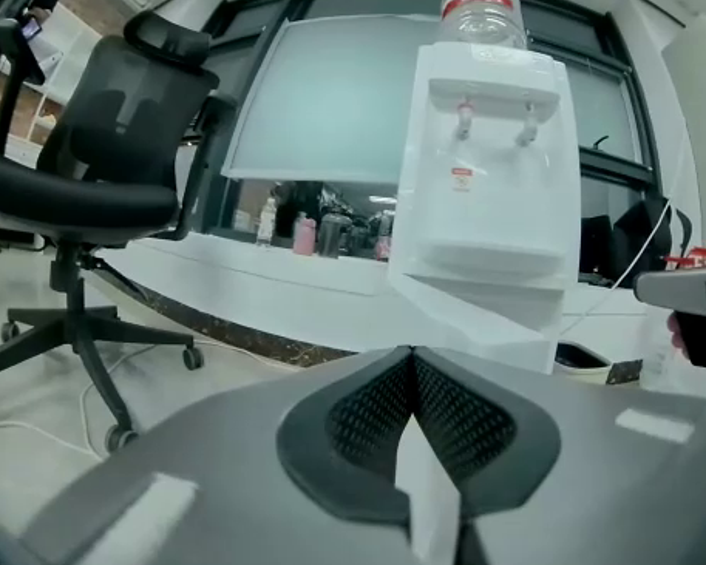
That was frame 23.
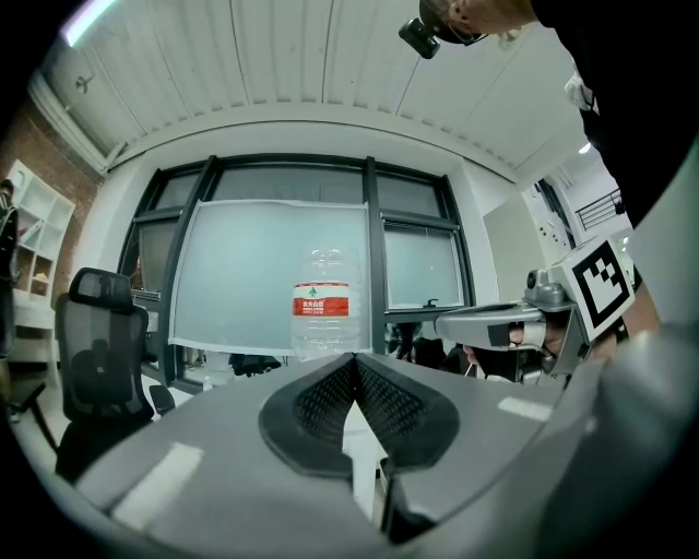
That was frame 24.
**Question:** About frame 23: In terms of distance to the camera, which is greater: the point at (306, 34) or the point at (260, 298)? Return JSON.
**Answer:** {"answer": "point at (306, 34)"}

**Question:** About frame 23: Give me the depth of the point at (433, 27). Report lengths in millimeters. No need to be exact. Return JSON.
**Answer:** {"answer_mm": 831}

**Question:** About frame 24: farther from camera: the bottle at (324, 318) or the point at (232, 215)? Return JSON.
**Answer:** {"answer": "point at (232, 215)"}

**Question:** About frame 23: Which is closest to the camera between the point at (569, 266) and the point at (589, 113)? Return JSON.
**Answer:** {"answer": "point at (569, 266)"}

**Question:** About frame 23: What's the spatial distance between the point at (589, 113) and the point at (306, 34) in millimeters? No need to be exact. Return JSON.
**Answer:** {"answer_mm": 1883}

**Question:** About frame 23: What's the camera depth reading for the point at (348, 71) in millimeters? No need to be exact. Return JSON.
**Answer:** {"answer_mm": 1001}

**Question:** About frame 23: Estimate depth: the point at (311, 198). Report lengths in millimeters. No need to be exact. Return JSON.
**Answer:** {"answer_mm": 1166}

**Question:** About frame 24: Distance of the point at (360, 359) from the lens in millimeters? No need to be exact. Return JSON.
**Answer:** {"answer_mm": 100}

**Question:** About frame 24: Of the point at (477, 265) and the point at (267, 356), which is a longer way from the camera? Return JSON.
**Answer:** {"answer": "point at (477, 265)"}

